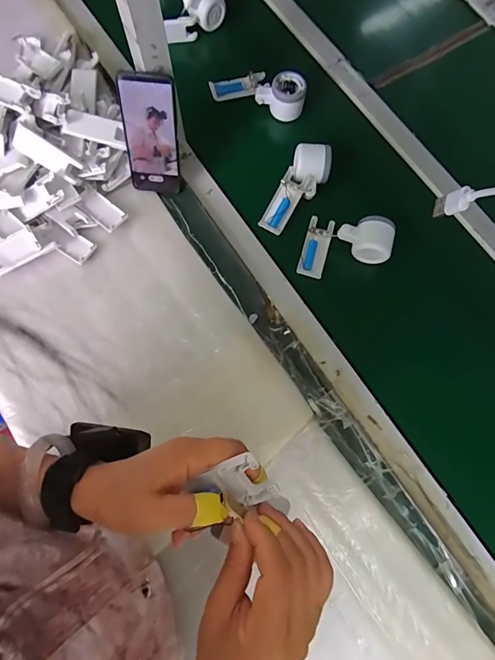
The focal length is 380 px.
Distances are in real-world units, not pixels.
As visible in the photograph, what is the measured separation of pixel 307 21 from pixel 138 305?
0.636 m

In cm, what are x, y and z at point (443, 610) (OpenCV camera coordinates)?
(24.5, 35.2, 47.5)

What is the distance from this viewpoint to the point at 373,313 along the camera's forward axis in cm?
86.6

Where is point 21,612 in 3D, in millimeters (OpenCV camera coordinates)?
(-129, 162, 217)

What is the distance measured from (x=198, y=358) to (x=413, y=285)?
1.752ft

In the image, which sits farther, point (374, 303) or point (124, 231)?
point (374, 303)

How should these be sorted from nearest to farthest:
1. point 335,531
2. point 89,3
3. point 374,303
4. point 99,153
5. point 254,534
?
1. point 254,534
2. point 335,531
3. point 99,153
4. point 89,3
5. point 374,303

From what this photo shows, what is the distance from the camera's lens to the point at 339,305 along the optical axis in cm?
87.6

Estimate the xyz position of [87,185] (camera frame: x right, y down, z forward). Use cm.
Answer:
(-25.1, -22.7, 59.6)

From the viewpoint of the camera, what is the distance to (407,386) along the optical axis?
83.8 centimetres

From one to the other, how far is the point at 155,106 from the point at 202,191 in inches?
5.56

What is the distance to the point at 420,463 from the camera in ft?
1.723

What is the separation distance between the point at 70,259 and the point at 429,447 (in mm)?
753

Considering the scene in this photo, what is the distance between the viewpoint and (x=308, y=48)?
28.69 inches

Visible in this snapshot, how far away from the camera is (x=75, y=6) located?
0.759 m

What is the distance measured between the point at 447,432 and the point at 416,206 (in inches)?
18.29

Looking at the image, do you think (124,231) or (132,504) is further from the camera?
(124,231)

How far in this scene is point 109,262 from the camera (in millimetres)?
579

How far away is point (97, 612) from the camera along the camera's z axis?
26.7cm

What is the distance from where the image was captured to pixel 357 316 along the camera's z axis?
877 millimetres

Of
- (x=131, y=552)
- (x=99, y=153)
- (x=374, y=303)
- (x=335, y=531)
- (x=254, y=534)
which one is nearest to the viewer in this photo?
(x=254, y=534)

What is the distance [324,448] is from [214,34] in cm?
78.0

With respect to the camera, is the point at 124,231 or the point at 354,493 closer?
the point at 354,493
